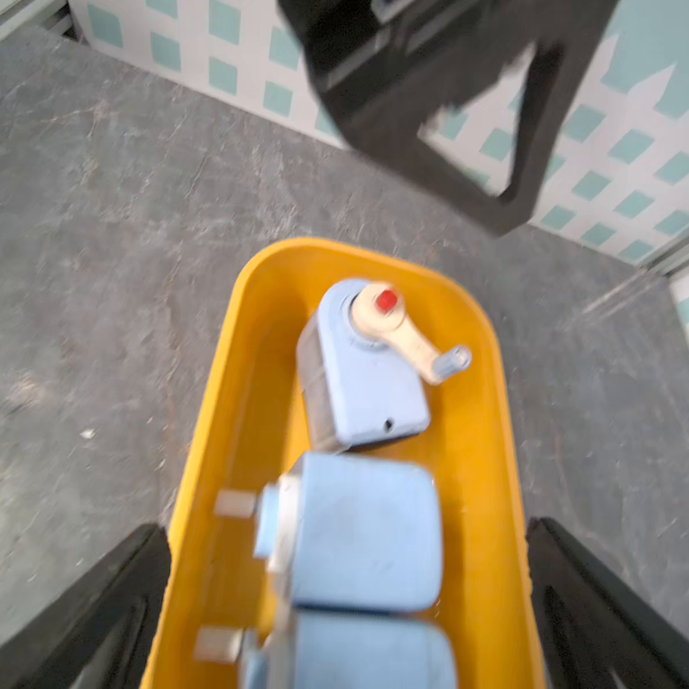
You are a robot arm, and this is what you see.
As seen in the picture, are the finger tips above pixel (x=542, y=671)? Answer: Yes
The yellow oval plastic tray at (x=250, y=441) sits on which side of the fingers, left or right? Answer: Left
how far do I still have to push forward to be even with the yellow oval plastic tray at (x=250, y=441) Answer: 120 mm
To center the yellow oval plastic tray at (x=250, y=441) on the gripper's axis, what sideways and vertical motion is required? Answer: 59 mm left, then 72 mm down
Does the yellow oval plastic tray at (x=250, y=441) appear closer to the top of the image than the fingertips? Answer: Yes
